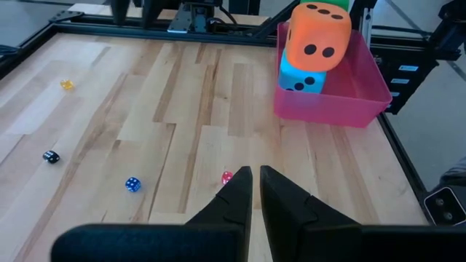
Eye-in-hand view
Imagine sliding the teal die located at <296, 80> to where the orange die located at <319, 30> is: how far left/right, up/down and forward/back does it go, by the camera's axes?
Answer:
0.013 meters right; 0.054 meters up; 0.071 meters back
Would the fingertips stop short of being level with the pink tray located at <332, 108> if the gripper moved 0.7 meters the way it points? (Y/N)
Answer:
N
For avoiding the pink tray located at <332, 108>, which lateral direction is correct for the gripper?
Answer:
left
